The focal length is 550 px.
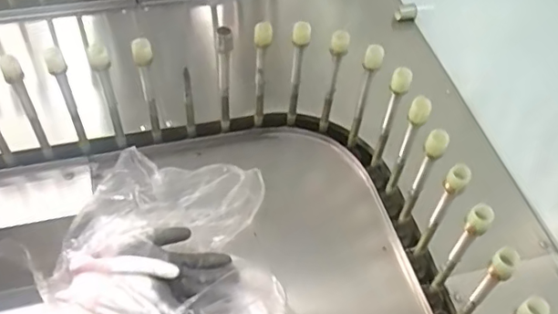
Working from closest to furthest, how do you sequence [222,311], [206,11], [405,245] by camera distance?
[222,311] < [405,245] < [206,11]

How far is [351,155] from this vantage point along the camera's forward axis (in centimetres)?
82.4

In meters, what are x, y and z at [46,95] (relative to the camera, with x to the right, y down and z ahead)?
(-0.467, -0.124, 1.108)

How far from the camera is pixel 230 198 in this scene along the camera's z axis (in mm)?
726

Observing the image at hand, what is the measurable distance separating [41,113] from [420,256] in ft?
2.69

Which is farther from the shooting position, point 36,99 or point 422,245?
point 36,99

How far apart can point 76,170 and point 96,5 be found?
1.202 feet

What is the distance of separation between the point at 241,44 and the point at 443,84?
407mm

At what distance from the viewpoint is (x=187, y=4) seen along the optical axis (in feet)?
3.40

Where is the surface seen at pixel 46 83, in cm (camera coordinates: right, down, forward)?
(-45.8, -14.5, 108.6)

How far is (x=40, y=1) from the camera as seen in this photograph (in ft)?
3.15

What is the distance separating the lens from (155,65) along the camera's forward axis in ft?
3.54

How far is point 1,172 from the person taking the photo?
748mm

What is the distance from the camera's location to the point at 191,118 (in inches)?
32.03

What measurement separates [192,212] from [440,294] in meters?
0.34

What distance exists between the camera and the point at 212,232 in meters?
0.74

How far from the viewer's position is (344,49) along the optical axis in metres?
0.71

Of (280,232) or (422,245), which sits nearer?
(422,245)

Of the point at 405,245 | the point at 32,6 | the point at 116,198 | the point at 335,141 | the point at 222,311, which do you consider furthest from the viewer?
the point at 32,6

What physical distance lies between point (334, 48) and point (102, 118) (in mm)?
635

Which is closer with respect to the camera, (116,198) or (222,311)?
(222,311)

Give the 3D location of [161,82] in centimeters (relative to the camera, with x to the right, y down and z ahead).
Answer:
(-23.7, -15.0, 111.0)

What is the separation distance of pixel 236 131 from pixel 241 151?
0.124ft
